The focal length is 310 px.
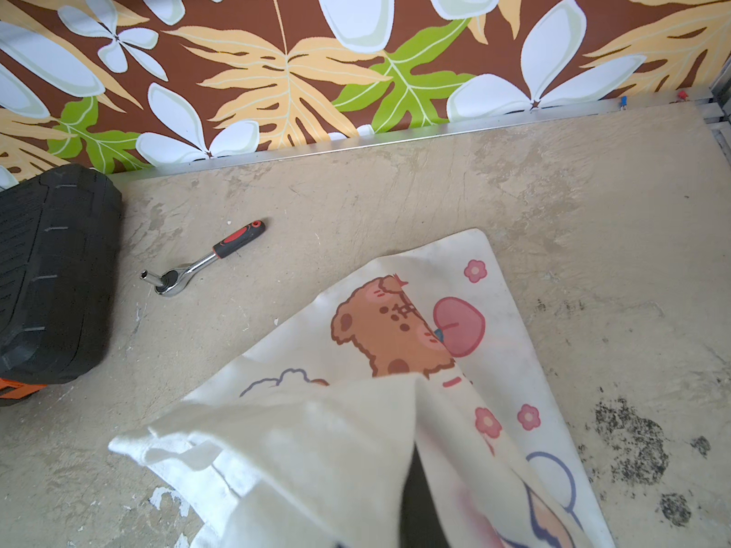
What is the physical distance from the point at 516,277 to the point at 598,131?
205 millimetres

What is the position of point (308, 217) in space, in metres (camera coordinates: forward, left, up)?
(0.403, 0.072, 0.068)

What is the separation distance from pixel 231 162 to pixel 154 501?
41.9 centimetres

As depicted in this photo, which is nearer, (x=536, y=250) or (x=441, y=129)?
(x=536, y=250)

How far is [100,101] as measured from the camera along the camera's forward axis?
18.15 inches

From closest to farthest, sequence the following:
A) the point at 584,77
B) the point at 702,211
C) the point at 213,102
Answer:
the point at 702,211 → the point at 584,77 → the point at 213,102

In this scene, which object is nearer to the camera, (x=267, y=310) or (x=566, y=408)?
(x=566, y=408)

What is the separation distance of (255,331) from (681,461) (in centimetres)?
39.5

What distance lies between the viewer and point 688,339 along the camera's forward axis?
24.1cm

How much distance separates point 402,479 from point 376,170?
0.375m

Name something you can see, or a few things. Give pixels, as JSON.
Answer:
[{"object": "cloth", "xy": [331, 451]}]

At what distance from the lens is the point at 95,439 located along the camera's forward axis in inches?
14.00

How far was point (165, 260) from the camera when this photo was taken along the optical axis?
0.437 metres

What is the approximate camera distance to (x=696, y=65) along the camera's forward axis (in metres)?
0.334

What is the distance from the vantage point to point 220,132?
48.9 cm

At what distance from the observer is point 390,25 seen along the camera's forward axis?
337mm

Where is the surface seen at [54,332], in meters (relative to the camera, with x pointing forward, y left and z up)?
(0.347, 0.323, -0.057)

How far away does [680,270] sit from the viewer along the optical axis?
0.861ft
